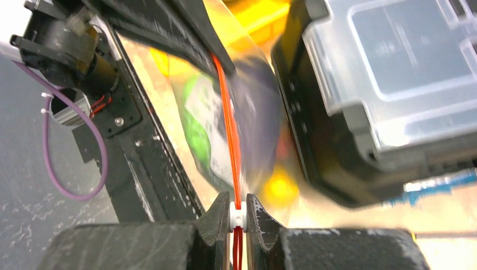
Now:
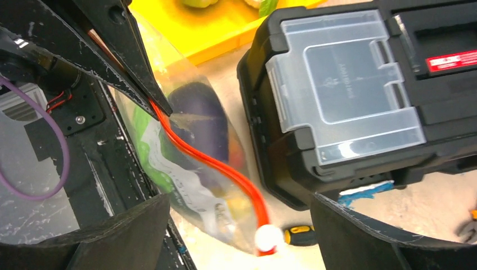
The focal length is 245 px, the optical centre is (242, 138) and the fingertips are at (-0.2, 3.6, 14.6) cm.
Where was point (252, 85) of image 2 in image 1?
[288, 68]
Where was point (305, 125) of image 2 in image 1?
[356, 101]
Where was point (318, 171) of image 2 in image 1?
[376, 158]
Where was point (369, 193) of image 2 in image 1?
[443, 189]
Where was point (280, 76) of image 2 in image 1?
[320, 46]
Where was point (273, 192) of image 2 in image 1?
[318, 187]
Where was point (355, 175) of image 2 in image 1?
[426, 161]
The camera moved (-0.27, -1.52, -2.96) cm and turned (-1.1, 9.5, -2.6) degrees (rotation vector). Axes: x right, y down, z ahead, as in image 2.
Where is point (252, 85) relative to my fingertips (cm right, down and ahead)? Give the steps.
Match in image 1: (288, 68)
Lens distortion: small
With the camera's turn undone = (288, 68) rotated by (1.1, -9.5, 2.6) degrees = (250, 65)
Parallax in y = 65 - 85 = -20 px
Pixels from centre = 65 - 138 = -73 px
Depth = (focal length * move down - pixels from centre * move ahead) / parallax = (245 * (-1.52) - (-73) * (-2.96)) / (-20) = (-372.4 - 216.08) / (-20) = -588.48 / (-20) = 29.4 cm
Right of the camera = (x - centre x) * depth / focal length = (252 - 242) * 29.4 / 245 = 1.2 cm
Down from the camera = (y - centre y) * depth / focal length = (85 - 138) * 29.4 / 245 = -6.4 cm
Offset = (right, down, depth) - fingertips = (1.2, -6.4, 29.4) - (-0.2, 3.6, 14.6) = (1.4, -10.0, 14.8) cm
Between the fingers? no
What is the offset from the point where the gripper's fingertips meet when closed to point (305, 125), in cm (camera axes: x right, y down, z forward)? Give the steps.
Match in image 1: (356, 101)
Lens distortion: small
With the camera's turn undone = (356, 101) rotated by (1.1, -9.5, 2.6) degrees = (312, 103)
Parallax in y = 103 - 125 = -22 px
Pixels from centre = 103 - 138 = -35 px
Depth = (focal length * move down - pixels from centre * move ahead) / parallax = (245 * (-1.52) - (-35) * (-2.96)) / (-22) = (-372.4 - 103.6) / (-22) = -476 / (-22) = 21.6 cm
Right of the camera = (x - centre x) * depth / focal length = (305 - 242) * 21.6 / 245 = 5.6 cm
Down from the camera = (y - centre y) * depth / focal length = (125 - 138) * 21.6 / 245 = -1.1 cm
Offset = (right, down, depth) - fingertips = (5.6, -1.1, 21.6) - (-0.2, 3.6, 14.6) = (5.8, -4.7, 7.0) cm
Between the fingers? no
